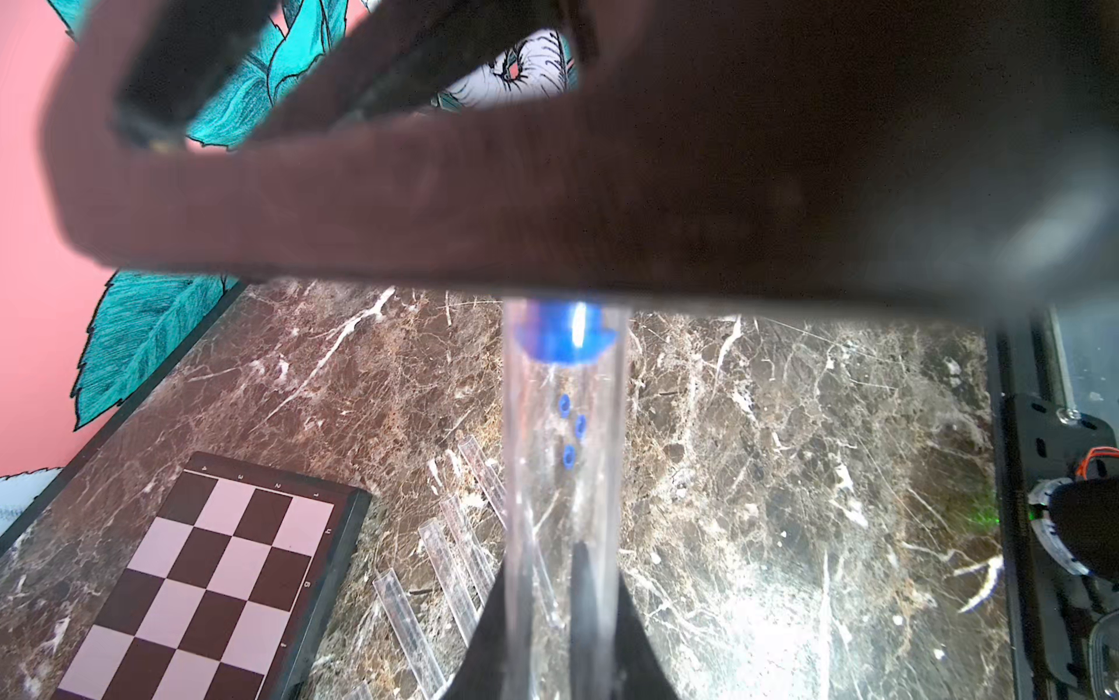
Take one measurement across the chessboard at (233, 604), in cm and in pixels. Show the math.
Physical size ≈ 14.7 cm
Opposite edges: (128, 563), (320, 639)
Apparent size = sqrt((320 - 128)^2 + (639 - 563)^2) = 206 px
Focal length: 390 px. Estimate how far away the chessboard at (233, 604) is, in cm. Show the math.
Depth = focal length * physical size / apparent size = 390 * 14.7 / 206 = 27.8 cm
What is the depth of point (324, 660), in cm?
27.4
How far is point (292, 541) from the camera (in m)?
0.282
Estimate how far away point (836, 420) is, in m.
0.344
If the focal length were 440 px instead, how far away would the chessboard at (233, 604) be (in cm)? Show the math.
Depth = focal length * physical size / apparent size = 440 * 14.7 / 206 = 31.4 cm
